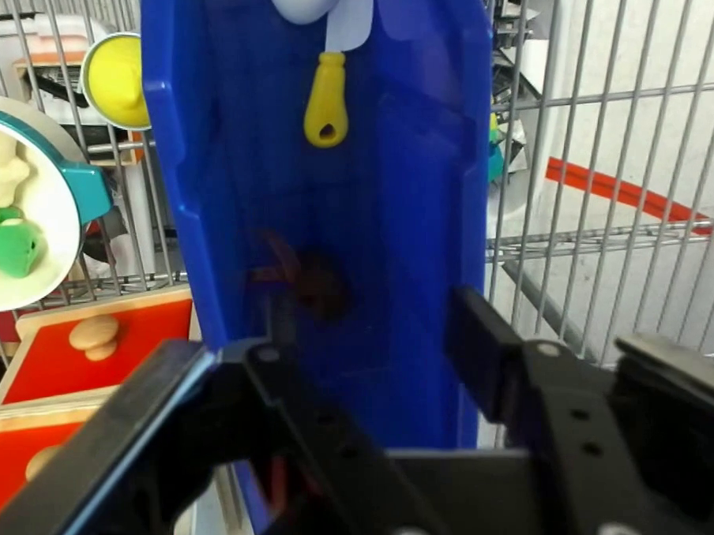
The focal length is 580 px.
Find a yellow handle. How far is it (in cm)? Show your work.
Position in the image: (326, 120)
Endpoints: (325, 52), (325, 147)
Apparent size = 147 - 52 = 95 px
True size ≈ 5.5 cm
Depth = focal length · true size / apparent size = 580 · 5.5 / 95 = 33.6 cm
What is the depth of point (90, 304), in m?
0.415
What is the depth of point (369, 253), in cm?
40.1
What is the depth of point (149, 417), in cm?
10.4
